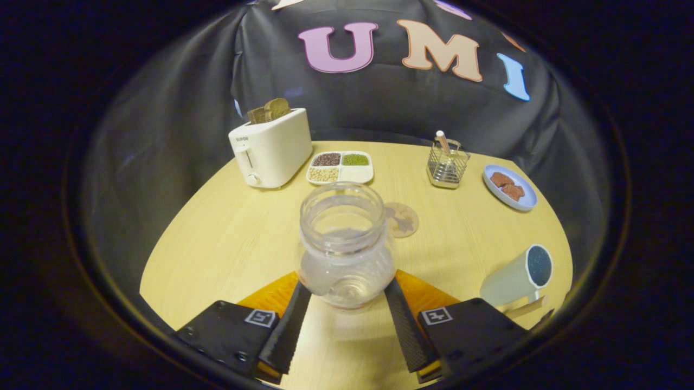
Can you tell how far the point at 276,264 is from the camera in mm? Roughly is fine.
Answer: 222
Which one is deeper in the image, the point at 249,199 or the point at 424,292?
Answer: point at 249,199
What's the additional depth of the point at 252,178 compared with the point at 237,138 in mm? Roughly is fine.
Answer: 61
